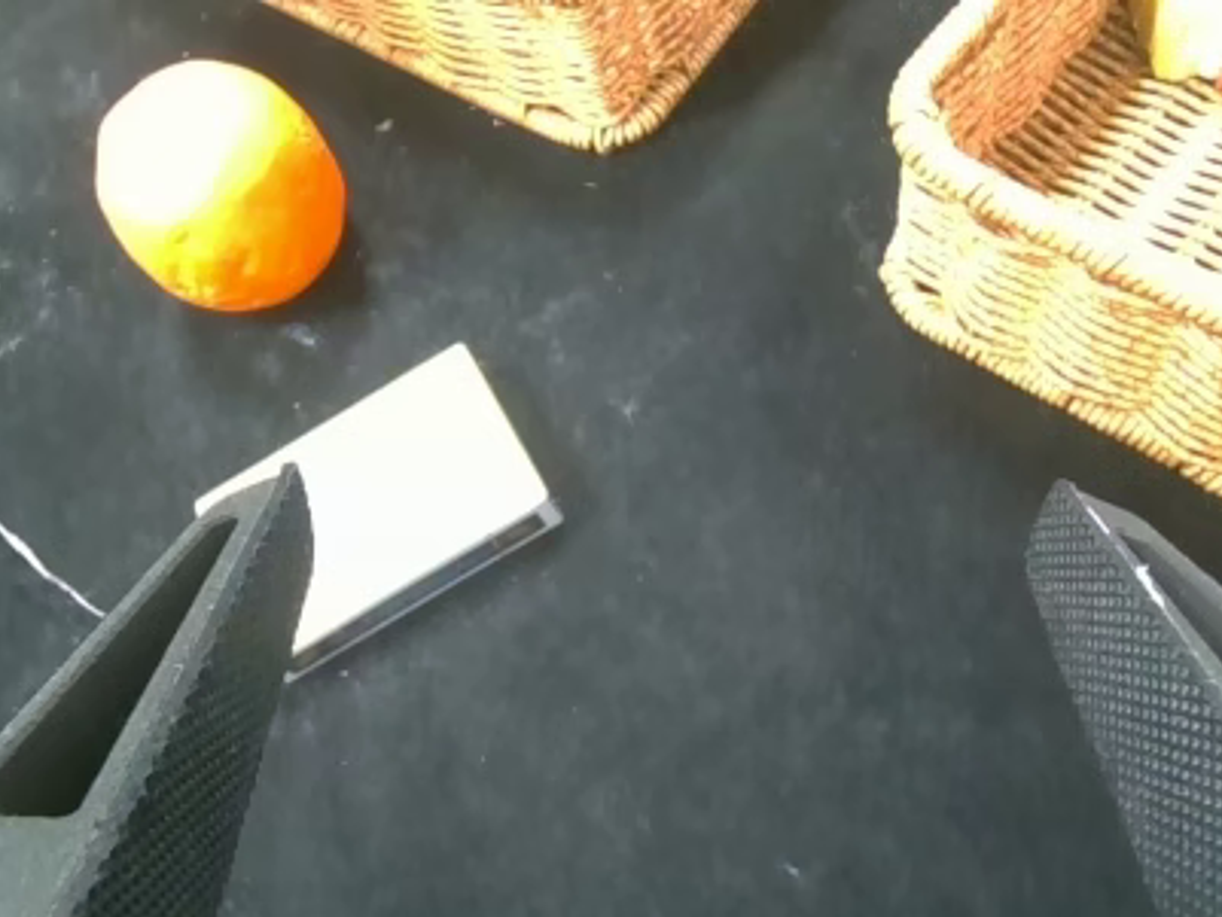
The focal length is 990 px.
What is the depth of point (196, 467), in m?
0.330
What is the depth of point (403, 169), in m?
0.354
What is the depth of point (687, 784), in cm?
25.9
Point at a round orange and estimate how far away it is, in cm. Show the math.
Location: (220, 184)
Edges: (141, 266), (301, 107)
Size in the image = sqrt((301 - 141)^2 + (266 - 107)^2) = 226 px
Physical size: about 7.0 cm
Distance from the camera = focal length * physical size / size in the image = 990 * 7.0 / 226 = 30.7 cm
